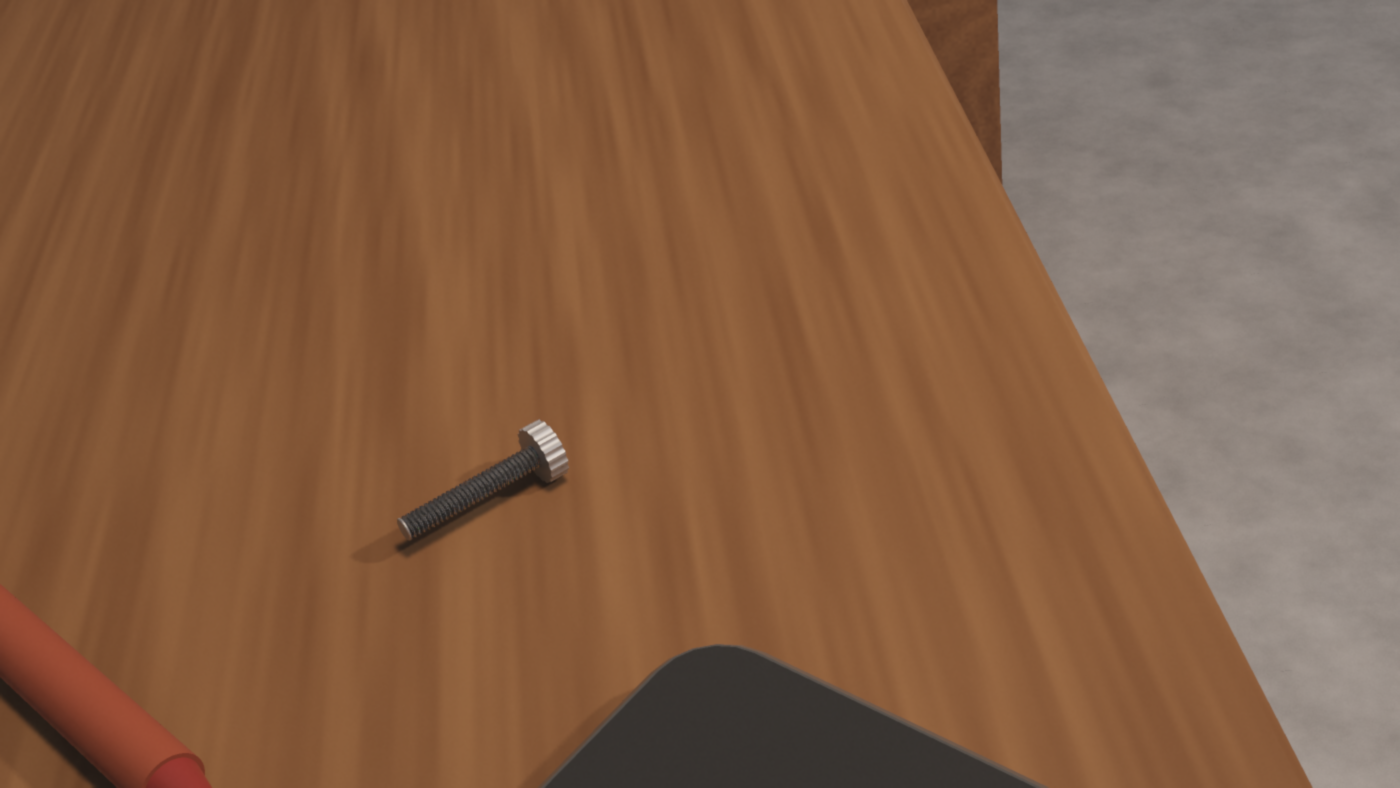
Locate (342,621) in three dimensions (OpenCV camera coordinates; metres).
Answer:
(-0.053, 0.033, 0.249)

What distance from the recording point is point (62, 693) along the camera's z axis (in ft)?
0.761

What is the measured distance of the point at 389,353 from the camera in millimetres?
302

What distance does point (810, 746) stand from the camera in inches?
8.21

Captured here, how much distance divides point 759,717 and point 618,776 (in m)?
0.019

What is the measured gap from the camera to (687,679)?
0.722 feet

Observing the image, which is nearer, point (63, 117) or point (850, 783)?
point (850, 783)

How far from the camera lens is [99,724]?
22.6 cm

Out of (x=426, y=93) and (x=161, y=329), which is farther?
(x=426, y=93)

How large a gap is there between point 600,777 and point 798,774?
2.5 cm

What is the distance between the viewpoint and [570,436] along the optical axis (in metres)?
0.277

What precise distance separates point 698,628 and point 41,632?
94mm

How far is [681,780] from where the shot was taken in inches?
8.15

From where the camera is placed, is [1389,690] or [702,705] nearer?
[702,705]

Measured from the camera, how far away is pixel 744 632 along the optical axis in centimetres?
23.7

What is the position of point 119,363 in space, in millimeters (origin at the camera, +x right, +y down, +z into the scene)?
(-107, -6, 311)

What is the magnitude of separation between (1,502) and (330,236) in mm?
85
